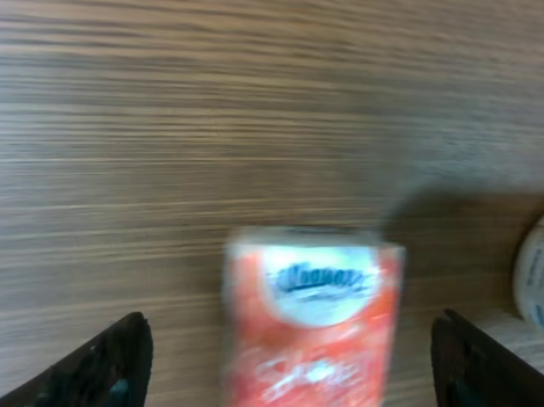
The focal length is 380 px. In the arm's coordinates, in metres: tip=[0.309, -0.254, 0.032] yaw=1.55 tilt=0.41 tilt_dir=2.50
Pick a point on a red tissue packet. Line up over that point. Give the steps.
Red tissue packet: pixel (311, 314)
Spot straight below the gripper: (277, 305)
Offset right in the picture ~ 0.010 m
Offset up in the picture ~ -0.003 m
Picture right, in the arm's axes = (cos(yaw), sin(yaw)) = (cos(1.55), sin(1.55)) = (0.021, 1.000)
Picture up, in the arm's axes = (-sin(yaw), cos(yaw)) = (-1.000, 0.021)
Move = offset right * picture right + offset up * picture up = 0.010 * (0.021, 1.000) + (-0.003) * (-1.000, 0.021) = (0.003, 0.010) m
New position = tip + move = (0.309, -0.254) + (0.003, 0.010) = (0.312, -0.244) m
Distance to move = sqrt(0.003**2 + 0.010**2) = 0.010 m
Lined up to begin with (within 0.02 m)? 0.010 < 0.02, so yes
